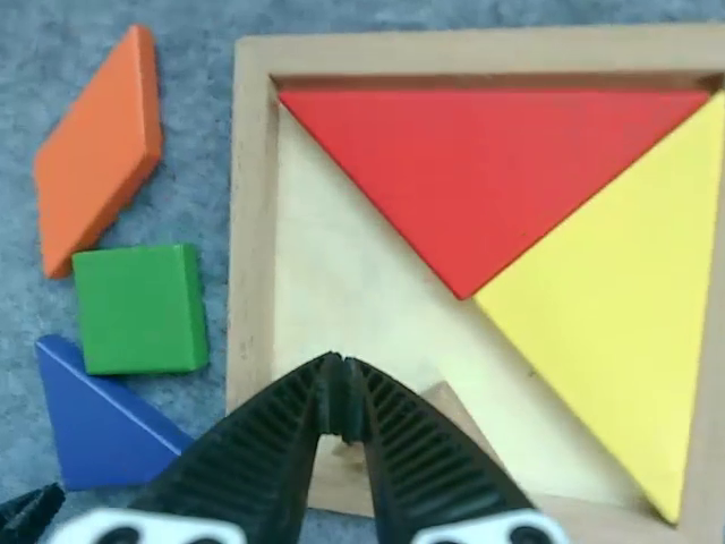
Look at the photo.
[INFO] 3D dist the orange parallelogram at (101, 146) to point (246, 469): 3.8 in
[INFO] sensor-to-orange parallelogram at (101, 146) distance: 5.3 in
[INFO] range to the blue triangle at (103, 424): 5.6 in
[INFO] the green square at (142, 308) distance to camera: 5.4 in
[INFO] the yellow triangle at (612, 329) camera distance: 4.4 in
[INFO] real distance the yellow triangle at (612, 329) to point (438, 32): 3.0 in
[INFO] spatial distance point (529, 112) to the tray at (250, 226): 2.8 in
